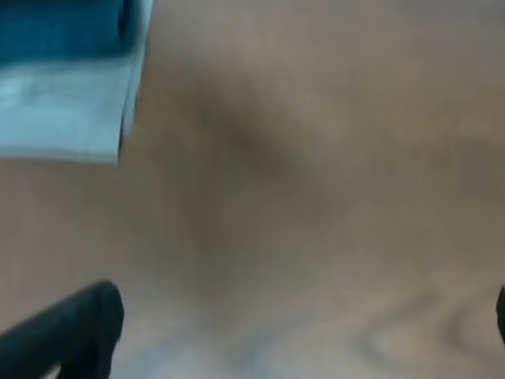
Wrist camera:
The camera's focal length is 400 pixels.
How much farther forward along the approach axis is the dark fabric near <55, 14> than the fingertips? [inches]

12.4 inches

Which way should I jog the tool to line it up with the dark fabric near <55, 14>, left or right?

left

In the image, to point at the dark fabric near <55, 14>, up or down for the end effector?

up

